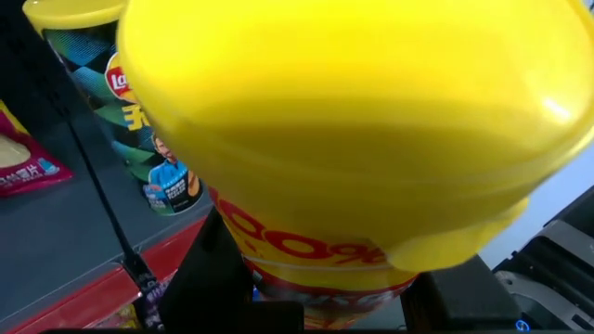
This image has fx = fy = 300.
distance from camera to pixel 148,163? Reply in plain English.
27.2 cm or so.

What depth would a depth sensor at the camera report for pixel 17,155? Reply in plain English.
Pixel 17,155 sits about 33.2 cm away.

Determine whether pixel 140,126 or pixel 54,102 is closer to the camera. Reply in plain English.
Pixel 140,126 is nearer.

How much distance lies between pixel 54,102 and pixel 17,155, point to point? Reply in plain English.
Approximately 13.4 cm.

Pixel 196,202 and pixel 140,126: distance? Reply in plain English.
They're about 11.4 cm apart.

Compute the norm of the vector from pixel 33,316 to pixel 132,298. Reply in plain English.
It comes to 7.5 cm.

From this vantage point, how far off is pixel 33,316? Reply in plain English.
Pixel 33,316 sits about 26.0 cm away.

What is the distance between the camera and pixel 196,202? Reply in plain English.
Estimated at 33.4 cm.

